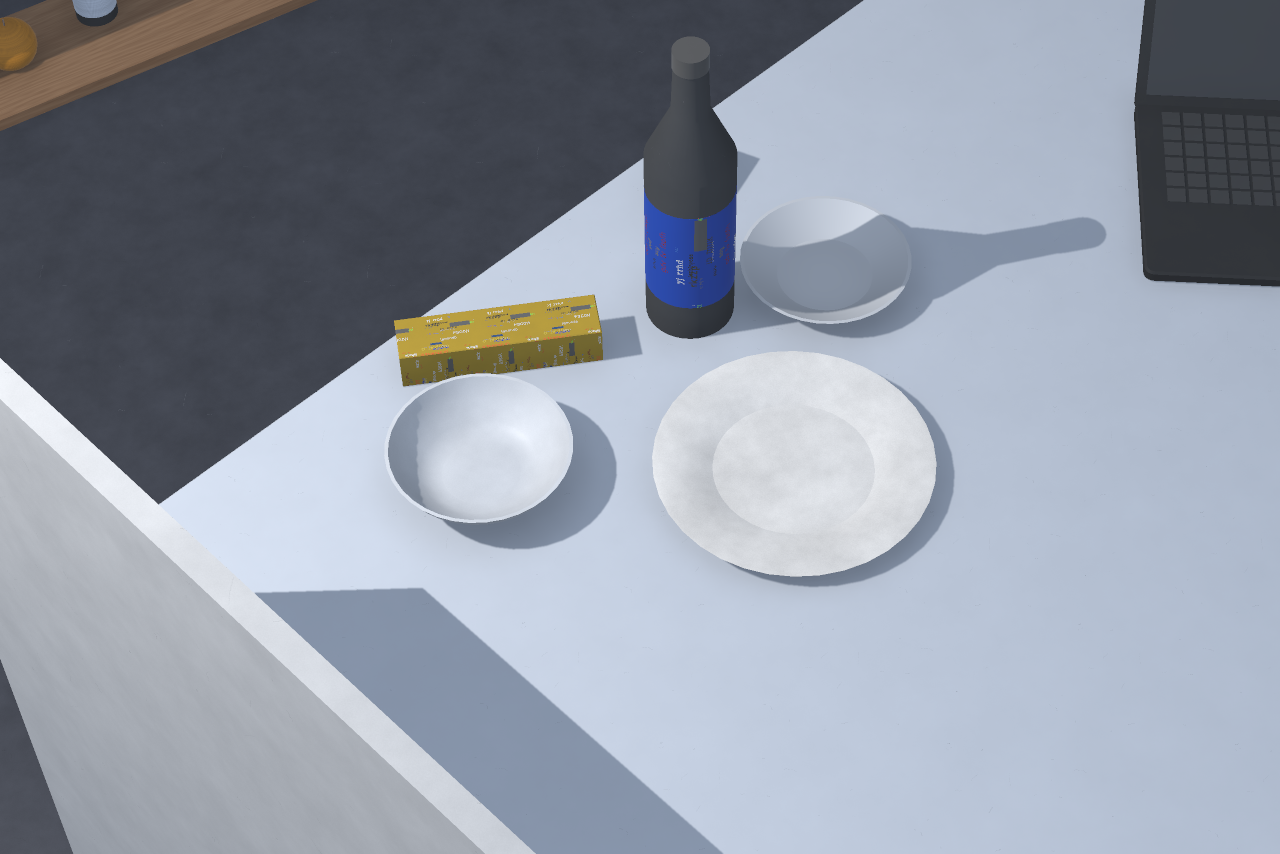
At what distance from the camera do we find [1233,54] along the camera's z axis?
7.717 ft

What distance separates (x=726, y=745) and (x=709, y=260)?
418mm

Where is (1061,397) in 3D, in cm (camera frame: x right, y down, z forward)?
(35.3, -2.5, 218.3)

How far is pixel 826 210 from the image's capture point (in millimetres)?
2293

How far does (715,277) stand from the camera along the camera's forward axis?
2.175 m

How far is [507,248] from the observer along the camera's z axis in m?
3.193

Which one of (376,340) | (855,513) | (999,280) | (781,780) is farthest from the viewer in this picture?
(376,340)

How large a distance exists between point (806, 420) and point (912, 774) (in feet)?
1.125

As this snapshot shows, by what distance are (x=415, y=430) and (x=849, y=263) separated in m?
0.415

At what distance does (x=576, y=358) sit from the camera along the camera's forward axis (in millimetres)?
2206

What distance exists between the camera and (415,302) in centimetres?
314.1

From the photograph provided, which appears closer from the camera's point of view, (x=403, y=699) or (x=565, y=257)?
(x=403, y=699)

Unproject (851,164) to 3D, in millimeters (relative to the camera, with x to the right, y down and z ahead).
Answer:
(191, -237, 2352)

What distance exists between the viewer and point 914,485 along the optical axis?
6.929 feet

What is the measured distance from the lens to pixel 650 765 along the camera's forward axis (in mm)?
1968

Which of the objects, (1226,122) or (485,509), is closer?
(485,509)

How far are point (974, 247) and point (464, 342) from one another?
46.1 centimetres

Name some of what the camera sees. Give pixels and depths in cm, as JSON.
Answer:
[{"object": "box", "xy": [499, 339], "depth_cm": 218.0}, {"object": "plate", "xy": [825, 259], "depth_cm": 227.6}]
